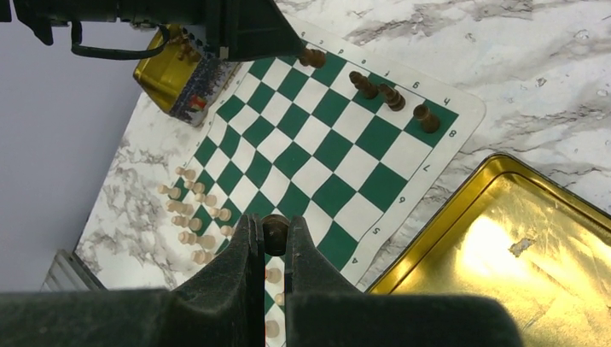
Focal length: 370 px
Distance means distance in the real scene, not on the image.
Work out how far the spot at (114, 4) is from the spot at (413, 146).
268 mm
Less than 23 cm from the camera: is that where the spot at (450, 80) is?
nope
